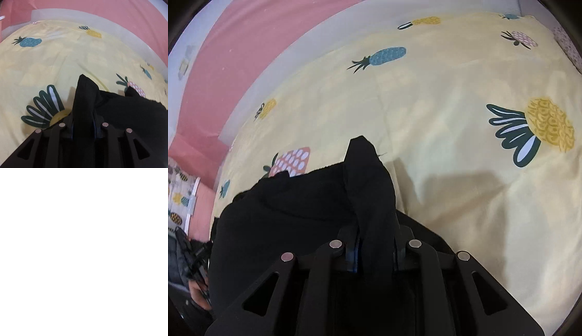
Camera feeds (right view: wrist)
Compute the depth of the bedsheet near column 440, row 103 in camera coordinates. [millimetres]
I'd say 213 millimeters.
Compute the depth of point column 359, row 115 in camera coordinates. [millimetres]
I'd say 287 millimeters.
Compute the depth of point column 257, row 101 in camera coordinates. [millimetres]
I'd say 599 millimeters.
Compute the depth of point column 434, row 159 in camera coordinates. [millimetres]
I'd say 177 millimeters.
